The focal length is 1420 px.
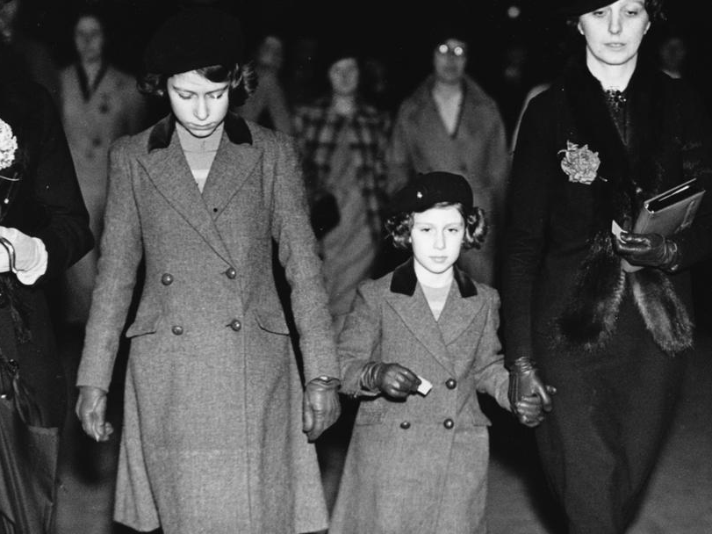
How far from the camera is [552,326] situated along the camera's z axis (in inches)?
177

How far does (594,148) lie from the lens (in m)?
4.43

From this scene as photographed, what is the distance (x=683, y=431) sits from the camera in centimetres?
846

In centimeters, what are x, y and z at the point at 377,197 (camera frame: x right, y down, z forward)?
(13, -42, 862)

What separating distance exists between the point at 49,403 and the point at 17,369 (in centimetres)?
18

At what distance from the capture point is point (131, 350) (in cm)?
460

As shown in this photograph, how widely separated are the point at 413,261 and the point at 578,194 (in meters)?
0.61

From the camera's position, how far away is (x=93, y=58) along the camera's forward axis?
9319 millimetres

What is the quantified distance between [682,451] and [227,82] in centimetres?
451

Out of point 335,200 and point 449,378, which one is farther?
point 335,200

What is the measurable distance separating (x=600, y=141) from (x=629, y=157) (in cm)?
11

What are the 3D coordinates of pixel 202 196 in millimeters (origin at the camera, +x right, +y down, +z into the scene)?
(-483, -222, 4465)

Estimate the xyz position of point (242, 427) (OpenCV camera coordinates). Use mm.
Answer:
(-356, 503, 4469)

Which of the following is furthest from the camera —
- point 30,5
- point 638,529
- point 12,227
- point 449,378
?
point 30,5

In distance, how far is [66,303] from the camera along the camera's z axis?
30.9 ft

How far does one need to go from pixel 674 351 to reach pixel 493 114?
4319mm

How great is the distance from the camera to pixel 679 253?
14.3 feet

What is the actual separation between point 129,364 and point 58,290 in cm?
510

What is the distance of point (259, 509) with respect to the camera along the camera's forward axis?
177 inches

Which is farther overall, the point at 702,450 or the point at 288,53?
the point at 288,53

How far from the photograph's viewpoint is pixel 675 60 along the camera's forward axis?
1161cm

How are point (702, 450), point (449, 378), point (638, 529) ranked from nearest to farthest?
point (449, 378) → point (638, 529) → point (702, 450)

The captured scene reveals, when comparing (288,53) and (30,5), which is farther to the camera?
(288,53)
